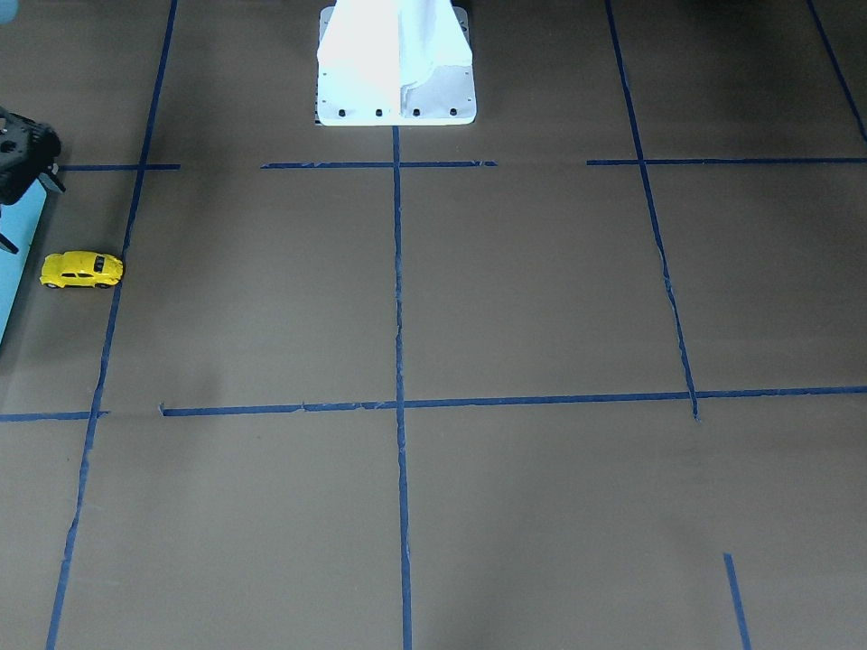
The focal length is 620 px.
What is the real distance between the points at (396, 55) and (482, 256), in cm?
33.7
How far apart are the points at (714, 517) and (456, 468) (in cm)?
33.2
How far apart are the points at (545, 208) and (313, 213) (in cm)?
35.8
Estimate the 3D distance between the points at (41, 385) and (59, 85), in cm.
53.1
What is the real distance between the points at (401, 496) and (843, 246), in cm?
77.8
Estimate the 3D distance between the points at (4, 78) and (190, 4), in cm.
33.3
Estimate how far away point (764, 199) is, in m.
1.007
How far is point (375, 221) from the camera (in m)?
0.956
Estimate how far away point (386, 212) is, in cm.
95.9
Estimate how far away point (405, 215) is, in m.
0.959
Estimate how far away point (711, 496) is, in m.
0.806
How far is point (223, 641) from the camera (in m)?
0.713
